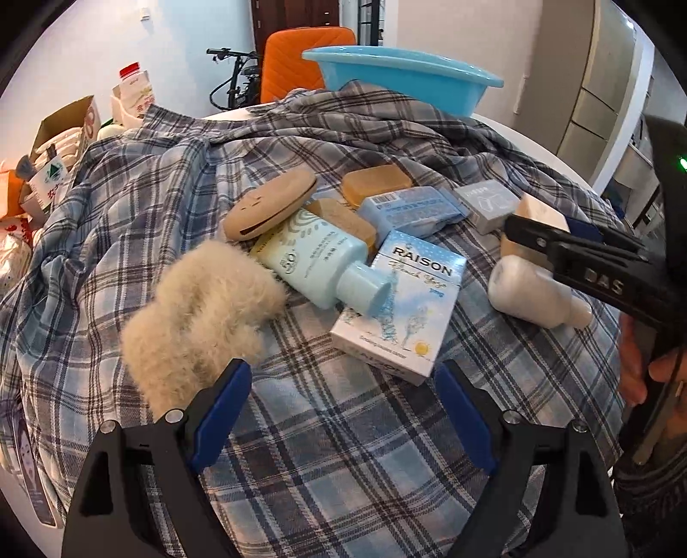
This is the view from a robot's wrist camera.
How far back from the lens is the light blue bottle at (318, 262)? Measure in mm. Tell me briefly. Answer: Around 142 mm.
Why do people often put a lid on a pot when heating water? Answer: A lid keeps the heat in, so the water boils faster.
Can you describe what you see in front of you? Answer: I see a table draped with a rumpled plaid cloth, holding a fluffy beige item, a tube, small boxes and other little objects, with black gripper jaws in the foreground and a light blue basin at the back.
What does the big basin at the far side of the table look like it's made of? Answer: It looks like it's made of plastic.
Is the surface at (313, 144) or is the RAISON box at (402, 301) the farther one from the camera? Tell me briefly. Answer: Looks like the surface at (313, 144).
